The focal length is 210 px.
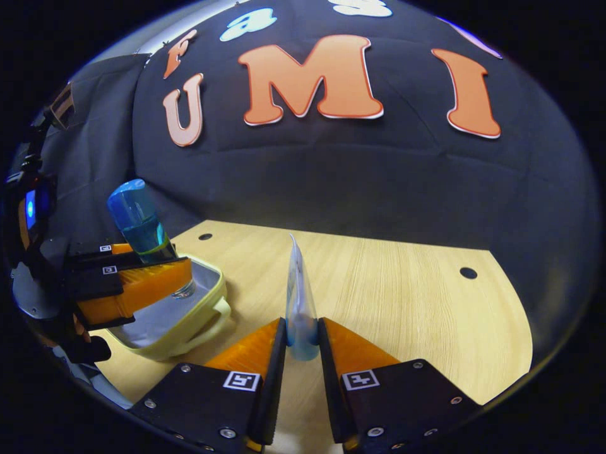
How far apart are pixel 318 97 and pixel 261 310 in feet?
1.816

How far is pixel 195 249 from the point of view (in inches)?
23.65

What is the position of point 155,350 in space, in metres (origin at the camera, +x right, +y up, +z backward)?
(-0.220, -0.208, -0.184)

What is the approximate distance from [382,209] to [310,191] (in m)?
0.209

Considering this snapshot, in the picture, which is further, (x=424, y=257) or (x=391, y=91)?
(x=424, y=257)

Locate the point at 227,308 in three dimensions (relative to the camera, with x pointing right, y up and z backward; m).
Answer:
(-0.135, -0.165, -0.318)

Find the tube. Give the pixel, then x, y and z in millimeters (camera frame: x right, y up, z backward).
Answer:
(299, 299), at (-2, -52, -120)

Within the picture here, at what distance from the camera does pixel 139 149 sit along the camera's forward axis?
675mm

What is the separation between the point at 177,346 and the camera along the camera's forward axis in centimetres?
22.5

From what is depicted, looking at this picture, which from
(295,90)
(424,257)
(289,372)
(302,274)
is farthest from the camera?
(424,257)

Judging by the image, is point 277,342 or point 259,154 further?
point 259,154

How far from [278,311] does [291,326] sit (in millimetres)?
267

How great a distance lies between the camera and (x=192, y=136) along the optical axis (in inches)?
22.73

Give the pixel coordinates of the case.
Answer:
(176, 318)

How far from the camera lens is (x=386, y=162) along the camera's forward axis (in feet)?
1.443

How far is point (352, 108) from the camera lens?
38.6cm

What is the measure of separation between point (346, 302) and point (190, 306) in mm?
328

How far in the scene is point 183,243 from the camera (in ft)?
2.111

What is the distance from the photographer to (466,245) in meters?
0.468
